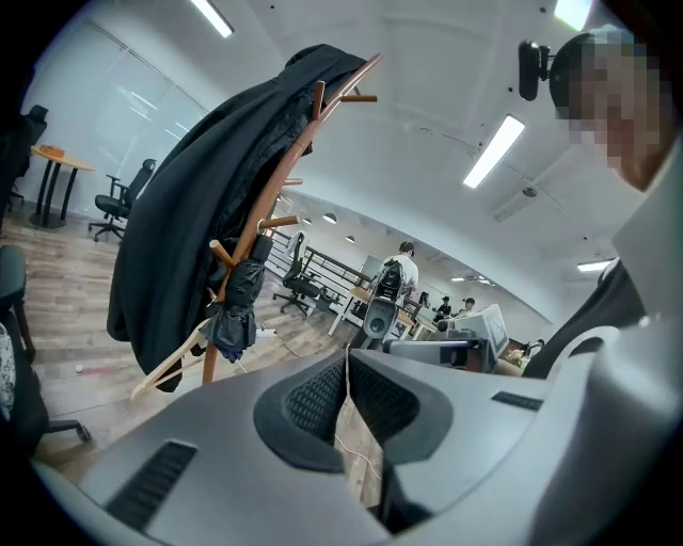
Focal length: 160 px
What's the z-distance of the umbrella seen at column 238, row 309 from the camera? 11.2 inches
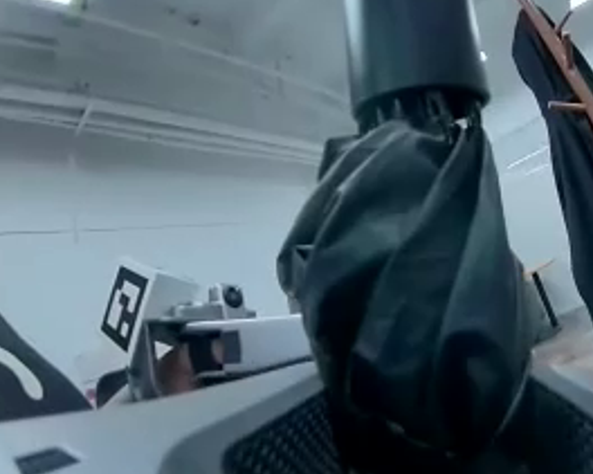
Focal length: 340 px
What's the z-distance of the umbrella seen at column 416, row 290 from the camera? 2.6 inches
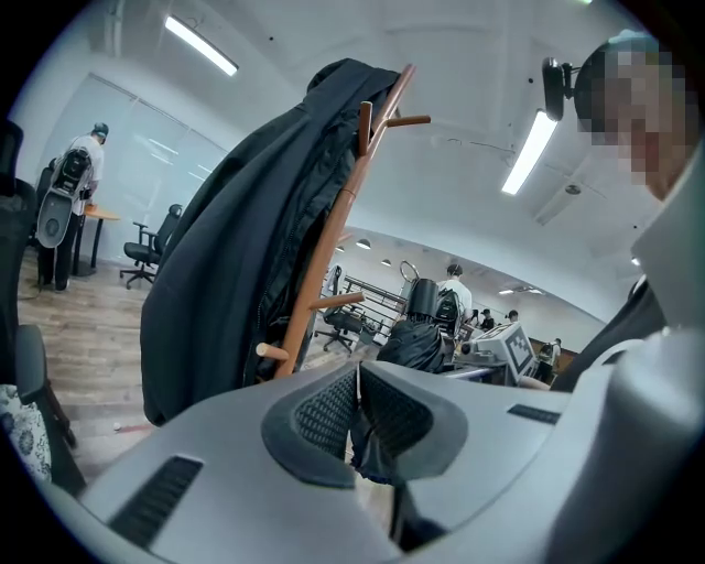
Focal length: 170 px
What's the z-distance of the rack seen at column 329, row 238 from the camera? 10.5 inches
